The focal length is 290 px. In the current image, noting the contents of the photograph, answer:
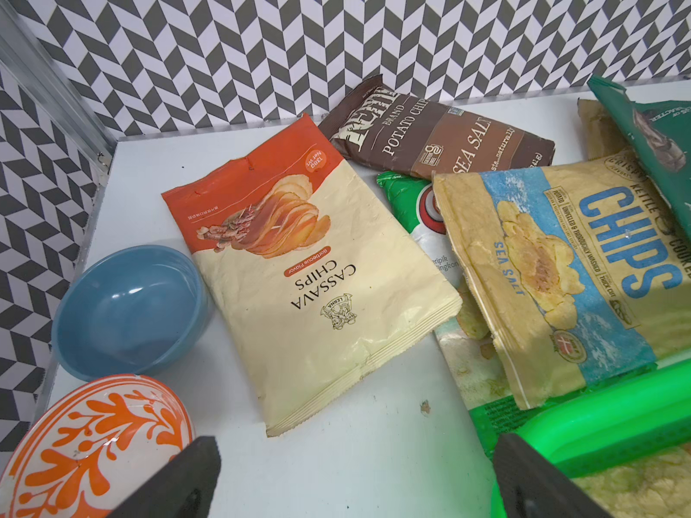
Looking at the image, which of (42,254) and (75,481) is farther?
(42,254)

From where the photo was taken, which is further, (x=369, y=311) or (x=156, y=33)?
(x=156, y=33)

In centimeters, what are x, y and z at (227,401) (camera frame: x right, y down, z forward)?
(-10.1, 11.6, 24.2)

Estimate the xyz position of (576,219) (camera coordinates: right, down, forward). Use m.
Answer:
(0.243, -0.039, 0.315)

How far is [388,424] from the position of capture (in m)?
0.23

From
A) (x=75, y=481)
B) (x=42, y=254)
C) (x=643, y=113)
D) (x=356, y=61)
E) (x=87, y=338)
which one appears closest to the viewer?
(x=75, y=481)

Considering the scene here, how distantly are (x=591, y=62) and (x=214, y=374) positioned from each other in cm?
63.4

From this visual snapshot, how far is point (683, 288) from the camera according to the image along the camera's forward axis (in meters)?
0.28

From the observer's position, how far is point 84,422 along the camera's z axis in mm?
196

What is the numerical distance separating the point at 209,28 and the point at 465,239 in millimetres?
359

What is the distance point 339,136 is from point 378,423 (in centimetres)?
28.1

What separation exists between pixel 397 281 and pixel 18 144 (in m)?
0.41

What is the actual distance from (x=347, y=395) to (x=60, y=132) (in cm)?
44.5

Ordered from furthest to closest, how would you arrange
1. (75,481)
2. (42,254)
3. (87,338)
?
(42,254), (87,338), (75,481)

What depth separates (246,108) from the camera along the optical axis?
0.41 metres

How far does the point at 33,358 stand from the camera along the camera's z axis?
0.920 ft

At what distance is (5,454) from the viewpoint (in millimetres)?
240

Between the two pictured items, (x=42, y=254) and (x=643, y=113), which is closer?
(x=42, y=254)

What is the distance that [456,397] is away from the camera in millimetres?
246

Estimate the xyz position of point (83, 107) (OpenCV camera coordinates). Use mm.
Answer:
(-336, -181, 376)

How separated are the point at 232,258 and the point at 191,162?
0.20 meters

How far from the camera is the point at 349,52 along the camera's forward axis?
38.1 cm

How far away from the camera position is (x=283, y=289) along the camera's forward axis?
253 mm
